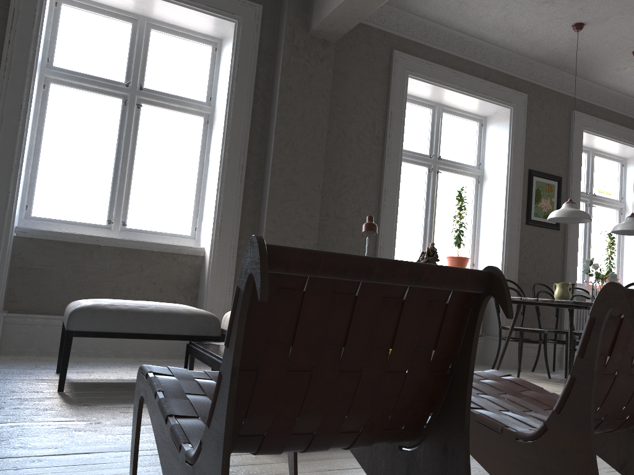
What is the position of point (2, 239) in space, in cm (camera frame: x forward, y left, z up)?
(365, 226, -1)

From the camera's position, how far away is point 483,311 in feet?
3.57

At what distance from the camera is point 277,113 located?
14.6 feet

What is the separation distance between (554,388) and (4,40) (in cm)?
486

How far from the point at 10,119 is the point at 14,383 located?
1822 millimetres

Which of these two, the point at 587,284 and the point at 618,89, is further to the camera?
the point at 587,284

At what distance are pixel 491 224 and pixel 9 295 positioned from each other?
4546 mm

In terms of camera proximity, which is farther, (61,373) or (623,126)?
(623,126)

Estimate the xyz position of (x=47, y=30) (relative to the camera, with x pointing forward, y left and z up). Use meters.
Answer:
(4.20, 2.24, 1.58)

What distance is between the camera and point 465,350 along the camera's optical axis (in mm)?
1107

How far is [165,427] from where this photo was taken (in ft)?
4.03

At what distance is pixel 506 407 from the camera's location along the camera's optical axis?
172 cm

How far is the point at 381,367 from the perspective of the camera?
1063 mm

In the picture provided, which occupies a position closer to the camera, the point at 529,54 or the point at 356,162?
the point at 356,162

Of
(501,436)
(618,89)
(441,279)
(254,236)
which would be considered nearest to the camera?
(254,236)

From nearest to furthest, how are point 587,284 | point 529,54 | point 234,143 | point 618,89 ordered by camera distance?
point 234,143 < point 529,54 < point 618,89 < point 587,284

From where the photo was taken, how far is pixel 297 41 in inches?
180

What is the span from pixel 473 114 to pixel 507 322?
92.1 inches

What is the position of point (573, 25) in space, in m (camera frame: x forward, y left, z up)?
(5.11, -2.17, 1.98)

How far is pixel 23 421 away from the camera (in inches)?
88.6

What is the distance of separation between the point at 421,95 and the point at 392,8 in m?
1.01

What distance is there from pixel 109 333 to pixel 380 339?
7.68ft

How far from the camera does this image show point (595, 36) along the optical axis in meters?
5.29
